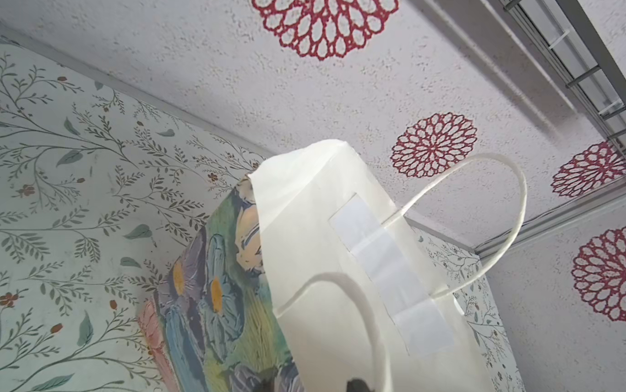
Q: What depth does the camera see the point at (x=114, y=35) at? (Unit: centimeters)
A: 45.6 centimeters.
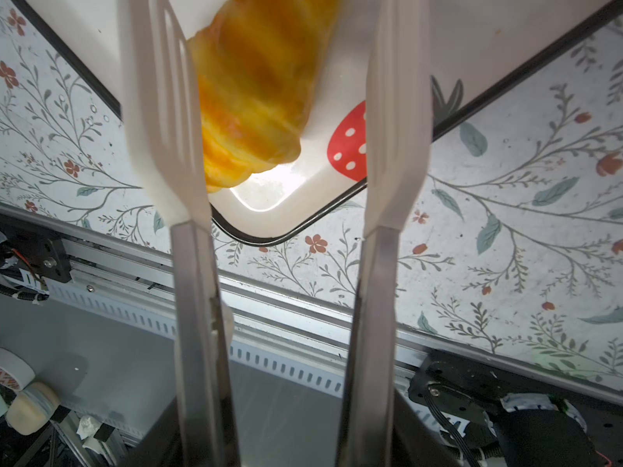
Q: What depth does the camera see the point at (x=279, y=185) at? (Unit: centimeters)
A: 19.6 centimeters.
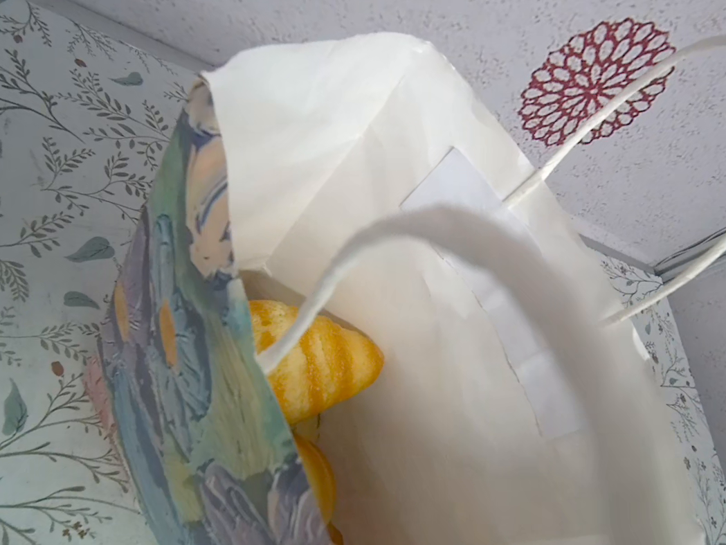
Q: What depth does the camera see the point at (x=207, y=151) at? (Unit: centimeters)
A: 11.1 centimeters.
